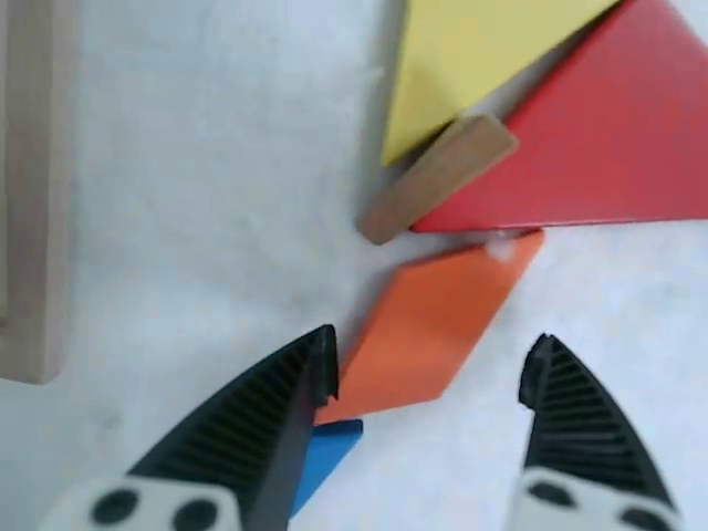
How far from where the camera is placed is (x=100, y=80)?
0.12 meters

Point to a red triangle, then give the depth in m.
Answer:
(575, 155), 0.111 m

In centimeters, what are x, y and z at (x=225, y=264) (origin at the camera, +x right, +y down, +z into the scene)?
(-3.2, 0.2, 13.1)

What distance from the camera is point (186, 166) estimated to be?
12.2cm

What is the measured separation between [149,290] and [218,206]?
30mm

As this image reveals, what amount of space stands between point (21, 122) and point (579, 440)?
0.450ft

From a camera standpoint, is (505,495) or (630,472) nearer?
(630,472)

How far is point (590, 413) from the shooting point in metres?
0.10

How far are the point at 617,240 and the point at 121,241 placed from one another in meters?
0.12

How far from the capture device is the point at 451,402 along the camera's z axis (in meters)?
0.14

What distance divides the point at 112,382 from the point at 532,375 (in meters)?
0.11

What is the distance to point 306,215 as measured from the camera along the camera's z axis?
12.6 centimetres

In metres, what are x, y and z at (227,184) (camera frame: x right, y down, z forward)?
(-0.030, -0.018, 0.124)

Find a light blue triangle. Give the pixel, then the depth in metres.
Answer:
(322, 454), 0.139 metres

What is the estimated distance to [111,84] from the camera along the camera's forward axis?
0.12 m

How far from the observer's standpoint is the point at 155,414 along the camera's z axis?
14.7 cm

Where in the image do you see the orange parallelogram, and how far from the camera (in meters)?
[431, 325], 0.128 meters

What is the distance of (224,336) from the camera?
0.14 m

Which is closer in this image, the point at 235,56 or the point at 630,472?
the point at 630,472

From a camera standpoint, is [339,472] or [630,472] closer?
[630,472]
